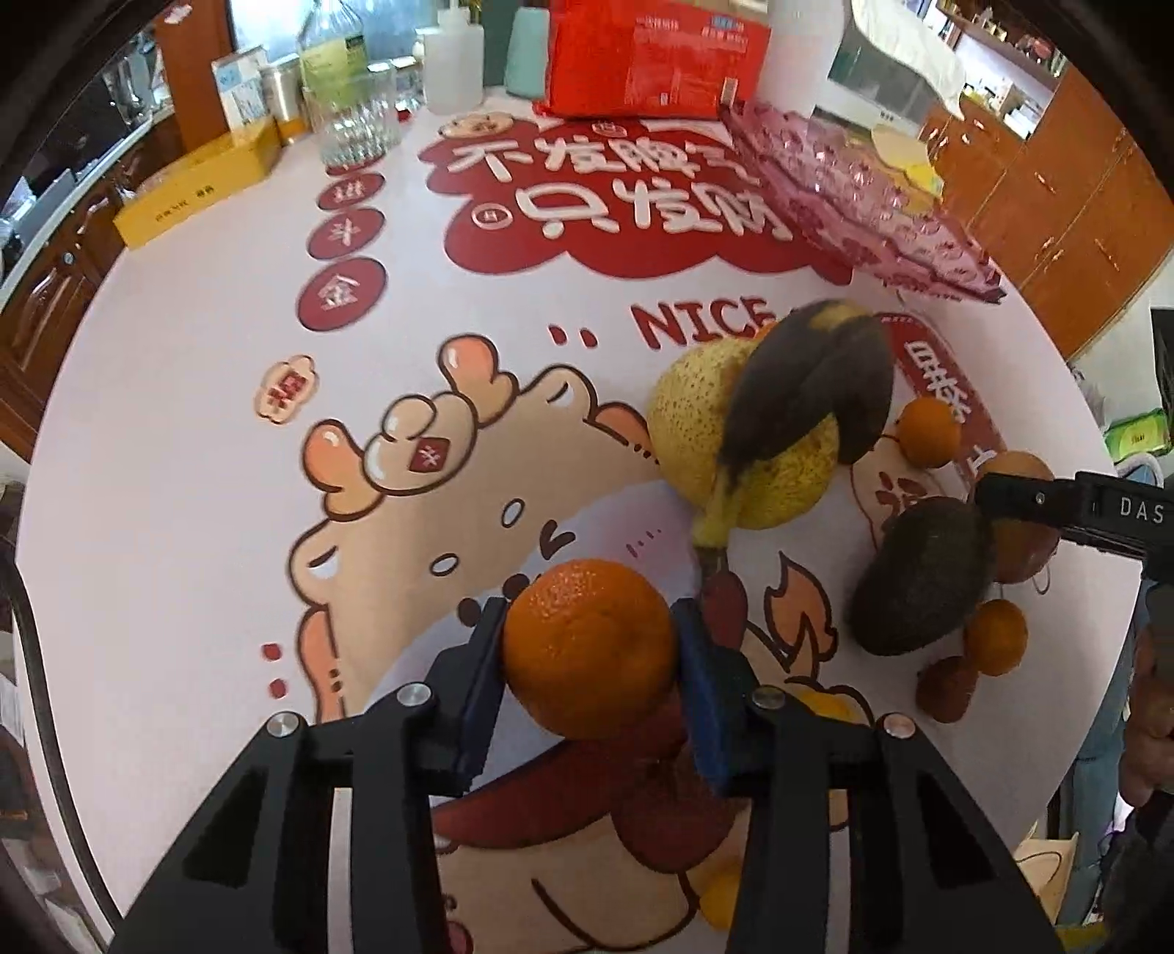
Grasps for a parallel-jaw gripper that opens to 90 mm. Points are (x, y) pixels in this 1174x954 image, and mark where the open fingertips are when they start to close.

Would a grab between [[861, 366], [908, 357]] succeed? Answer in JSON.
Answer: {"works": false, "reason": "misses"}

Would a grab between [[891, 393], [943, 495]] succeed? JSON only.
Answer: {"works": true}

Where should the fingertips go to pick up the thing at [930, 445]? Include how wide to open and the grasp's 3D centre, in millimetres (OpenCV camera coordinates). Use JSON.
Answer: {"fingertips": [[887, 397], [944, 488]], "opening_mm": 61, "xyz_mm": [183, -31, 198]}

